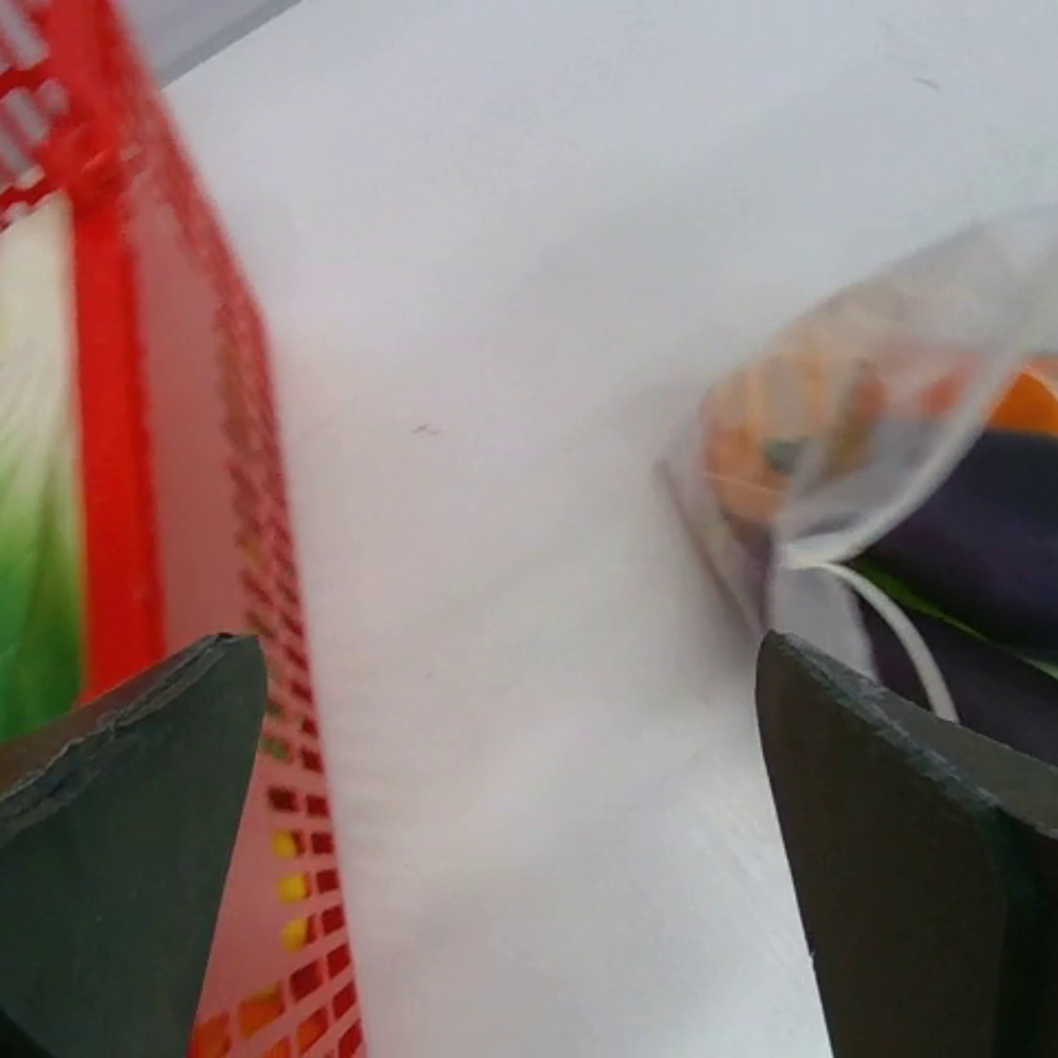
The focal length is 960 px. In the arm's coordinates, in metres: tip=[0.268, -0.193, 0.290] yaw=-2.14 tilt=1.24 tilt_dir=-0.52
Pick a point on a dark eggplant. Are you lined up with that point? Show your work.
Dark eggplant: at (1026, 710)
Going straight down, the gripper lands at: (600, 805)
Offset right in the image ≈ 0.132 m
Offset up in the image ≈ 0.016 m
Image right, in the arm's axes = (cos(yaw), sin(yaw)) = (cos(-2.14), sin(-2.14)) = (-0.539, -0.842)
Image up, in the arm's axes = (-sin(yaw), cos(yaw)) = (0.842, -0.539)
Move = offset right * image right + offset up * image up = 0.132 * (-0.539, -0.842) + 0.016 * (0.842, -0.539) = (-0.058, -0.120) m
Goal = tip + move = (0.268, -0.193) + (-0.058, -0.120) = (0.210, -0.313) m
Distance to move = sqrt((-0.058)^2 + (-0.120)^2) = 0.133 m
Lined up (within 0.02 m)? 0.133 >= 0.02, so no
